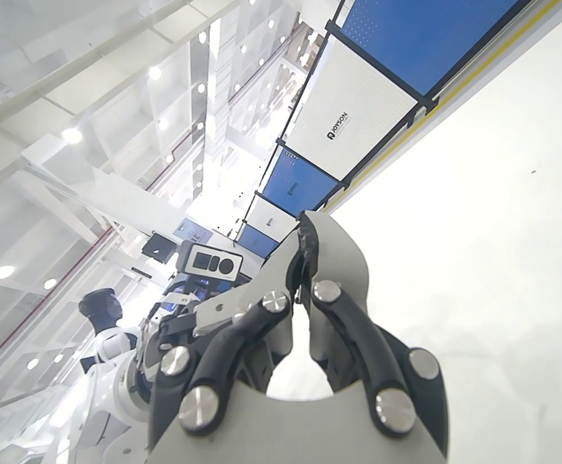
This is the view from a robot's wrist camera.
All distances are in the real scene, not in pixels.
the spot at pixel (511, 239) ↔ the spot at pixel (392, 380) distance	20 cm
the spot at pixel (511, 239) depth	18 cm
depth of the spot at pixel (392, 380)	6 cm
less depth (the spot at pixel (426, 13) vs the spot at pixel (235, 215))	The spot at pixel (426, 13)
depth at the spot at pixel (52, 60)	469 cm
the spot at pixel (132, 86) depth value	566 cm
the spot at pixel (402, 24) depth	177 cm
